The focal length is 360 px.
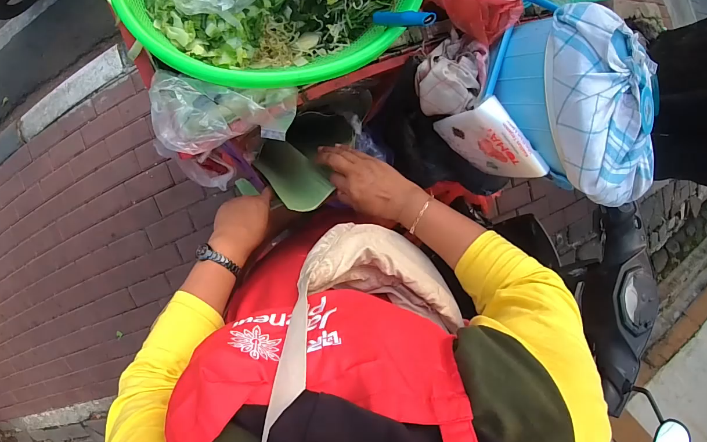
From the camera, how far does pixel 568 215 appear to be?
1567mm

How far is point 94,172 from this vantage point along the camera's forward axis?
3.686 feet

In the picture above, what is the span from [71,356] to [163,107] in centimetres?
164.0

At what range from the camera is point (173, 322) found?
38.1 cm

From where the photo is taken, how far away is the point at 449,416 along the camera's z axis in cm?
19.1

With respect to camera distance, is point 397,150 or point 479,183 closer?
point 397,150

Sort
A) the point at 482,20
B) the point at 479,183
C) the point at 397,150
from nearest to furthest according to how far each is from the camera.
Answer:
the point at 482,20
the point at 397,150
the point at 479,183

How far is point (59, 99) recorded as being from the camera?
1.008 meters

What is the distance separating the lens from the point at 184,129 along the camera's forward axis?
0.373 meters

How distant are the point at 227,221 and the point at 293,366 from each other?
11.21 inches

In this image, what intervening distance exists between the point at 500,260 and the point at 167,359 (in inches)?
16.48

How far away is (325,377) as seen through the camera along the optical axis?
0.246 meters

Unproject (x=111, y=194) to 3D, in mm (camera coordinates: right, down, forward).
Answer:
(-923, -125, 1144)

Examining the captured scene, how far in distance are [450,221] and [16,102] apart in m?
1.988

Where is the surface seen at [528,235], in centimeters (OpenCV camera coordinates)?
(53.4, 3.3, 98.8)

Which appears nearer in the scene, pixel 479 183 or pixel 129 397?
pixel 129 397

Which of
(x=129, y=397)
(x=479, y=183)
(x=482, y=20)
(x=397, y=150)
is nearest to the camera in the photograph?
(x=129, y=397)

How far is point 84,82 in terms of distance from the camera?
1034 millimetres

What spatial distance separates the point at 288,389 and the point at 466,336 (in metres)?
0.141

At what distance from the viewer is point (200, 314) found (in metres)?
0.392

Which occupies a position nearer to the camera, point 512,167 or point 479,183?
point 512,167

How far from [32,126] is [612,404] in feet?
6.772

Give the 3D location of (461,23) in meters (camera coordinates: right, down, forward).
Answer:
(0.165, -0.287, 0.446)
